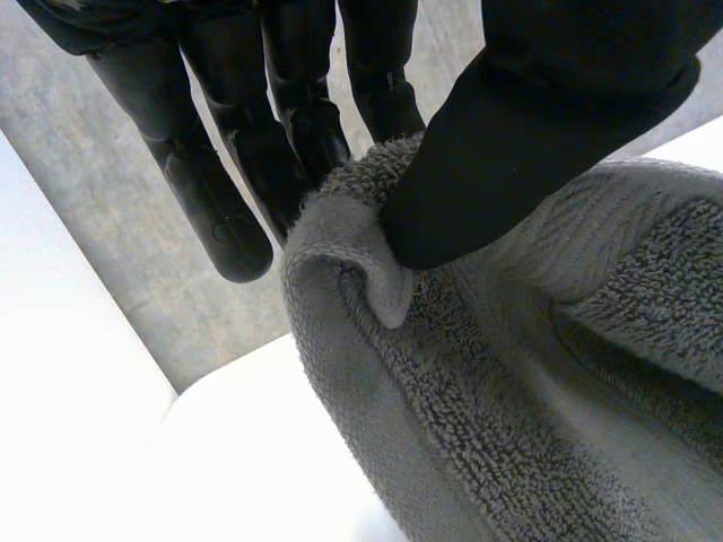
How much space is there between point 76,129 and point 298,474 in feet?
1.726

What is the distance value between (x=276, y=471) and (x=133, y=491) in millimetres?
185

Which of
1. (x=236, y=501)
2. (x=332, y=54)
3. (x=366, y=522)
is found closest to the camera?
(x=366, y=522)

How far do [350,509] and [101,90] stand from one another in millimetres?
581

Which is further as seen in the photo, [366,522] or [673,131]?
[673,131]

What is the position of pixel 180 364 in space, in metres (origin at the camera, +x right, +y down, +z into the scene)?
(-0.269, 0.132, 0.653)

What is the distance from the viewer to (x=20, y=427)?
38.1cm

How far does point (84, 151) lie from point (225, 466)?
452 millimetres

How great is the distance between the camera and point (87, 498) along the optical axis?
1.319ft

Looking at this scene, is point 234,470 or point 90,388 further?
point 90,388

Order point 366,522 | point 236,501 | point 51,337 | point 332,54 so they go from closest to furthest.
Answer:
1. point 366,522
2. point 236,501
3. point 51,337
4. point 332,54

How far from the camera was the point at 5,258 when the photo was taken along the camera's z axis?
1.512 feet

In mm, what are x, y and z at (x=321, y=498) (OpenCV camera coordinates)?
(-27, 147, 289)

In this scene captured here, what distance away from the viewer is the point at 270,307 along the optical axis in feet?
2.133

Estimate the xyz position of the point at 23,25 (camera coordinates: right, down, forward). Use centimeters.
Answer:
(-41.3, -30.4, 53.7)

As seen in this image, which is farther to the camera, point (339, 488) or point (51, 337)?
point (51, 337)

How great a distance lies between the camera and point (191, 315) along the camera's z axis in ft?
2.098

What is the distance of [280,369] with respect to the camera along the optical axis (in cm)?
53.8

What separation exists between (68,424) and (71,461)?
0.125ft

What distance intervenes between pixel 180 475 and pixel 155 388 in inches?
8.50

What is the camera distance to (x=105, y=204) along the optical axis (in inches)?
23.33

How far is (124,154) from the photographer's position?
581 millimetres

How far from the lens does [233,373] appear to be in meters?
0.611
